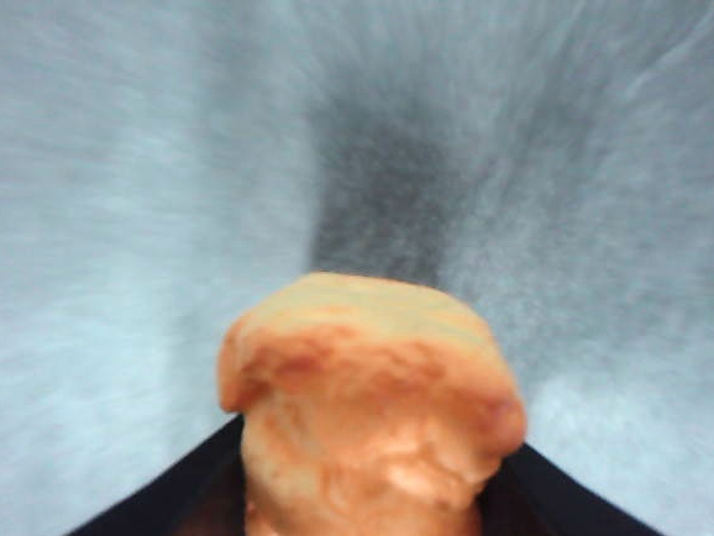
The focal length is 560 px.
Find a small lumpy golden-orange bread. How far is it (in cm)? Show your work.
Location: (372, 388)
Edge pixels: (245, 427), (524, 427)
Apparent size = 524 − 245 = 279 px
Real size ≈ 4.5 cm
Depth = focal length × real size ÷ apparent size = 560 × 4.5 ÷ 279 = 9.0 cm
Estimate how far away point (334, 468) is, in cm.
8.3
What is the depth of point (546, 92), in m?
0.11
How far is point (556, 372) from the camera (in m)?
0.13
